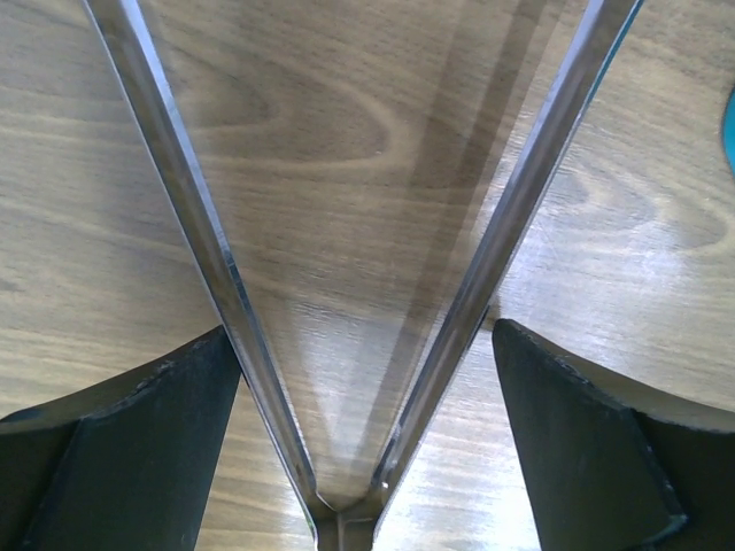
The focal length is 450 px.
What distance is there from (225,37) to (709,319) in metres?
0.181

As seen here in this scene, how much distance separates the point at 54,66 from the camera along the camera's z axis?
0.391ft

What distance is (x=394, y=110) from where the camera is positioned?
0.414 feet

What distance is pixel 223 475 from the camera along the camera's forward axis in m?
0.183

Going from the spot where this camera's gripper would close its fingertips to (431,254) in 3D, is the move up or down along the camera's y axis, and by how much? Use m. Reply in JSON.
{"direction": "up", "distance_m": 0.026}

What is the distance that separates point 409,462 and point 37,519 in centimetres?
13.8

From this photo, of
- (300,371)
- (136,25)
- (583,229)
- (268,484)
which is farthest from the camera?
(268,484)

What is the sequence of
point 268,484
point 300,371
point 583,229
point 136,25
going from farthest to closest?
point 268,484 → point 300,371 → point 583,229 → point 136,25

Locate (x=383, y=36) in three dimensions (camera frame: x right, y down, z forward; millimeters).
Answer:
(3, -65, 118)

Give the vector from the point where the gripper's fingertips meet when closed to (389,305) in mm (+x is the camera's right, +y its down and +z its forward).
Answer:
(8, -9, 3)

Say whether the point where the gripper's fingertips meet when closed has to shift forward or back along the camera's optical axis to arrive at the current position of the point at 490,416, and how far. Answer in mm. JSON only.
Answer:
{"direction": "forward", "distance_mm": 24}

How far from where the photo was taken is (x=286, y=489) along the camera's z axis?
0.614 feet

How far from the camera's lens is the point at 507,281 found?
0.490ft

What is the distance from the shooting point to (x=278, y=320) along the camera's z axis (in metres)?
0.154

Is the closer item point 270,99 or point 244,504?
point 270,99

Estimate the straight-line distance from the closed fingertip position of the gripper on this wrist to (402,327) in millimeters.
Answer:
14

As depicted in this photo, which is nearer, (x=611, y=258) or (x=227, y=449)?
(x=611, y=258)

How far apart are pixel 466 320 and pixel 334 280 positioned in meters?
0.046

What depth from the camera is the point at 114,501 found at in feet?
0.256

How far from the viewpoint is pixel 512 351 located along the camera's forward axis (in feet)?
0.439

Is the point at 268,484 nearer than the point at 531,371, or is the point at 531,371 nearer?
the point at 531,371

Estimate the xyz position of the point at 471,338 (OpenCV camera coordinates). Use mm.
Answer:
(35, 20, 156)

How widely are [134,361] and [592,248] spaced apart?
0.530 ft

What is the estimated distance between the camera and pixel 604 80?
0.407 feet

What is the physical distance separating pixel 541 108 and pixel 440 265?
0.055m

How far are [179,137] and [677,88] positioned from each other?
141 millimetres

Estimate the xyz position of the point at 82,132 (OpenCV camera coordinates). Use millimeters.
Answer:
(-82, -42, 126)
